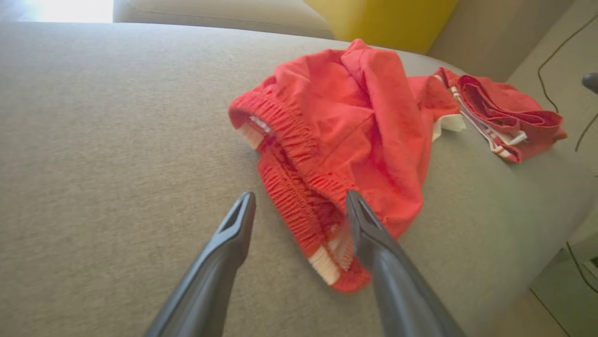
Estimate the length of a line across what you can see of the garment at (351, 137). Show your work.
Actual span ≈ 14.5 cm
Endpoints: (296, 59), (411, 221)
Span in the image = √((411 - 296)² + (221 - 59)²) = 199 px
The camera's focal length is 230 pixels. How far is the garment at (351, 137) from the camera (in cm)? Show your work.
Distance = focal length · actual span / span in the image = 230 · 14.5 / 199 = 16.8 cm
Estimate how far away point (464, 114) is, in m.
0.325
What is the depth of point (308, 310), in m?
0.128
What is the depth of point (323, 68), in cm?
20.4
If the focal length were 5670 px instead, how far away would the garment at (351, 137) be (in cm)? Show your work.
Distance = focal length · actual span / span in the image = 5670 · 14.5 / 199 = 413.1 cm
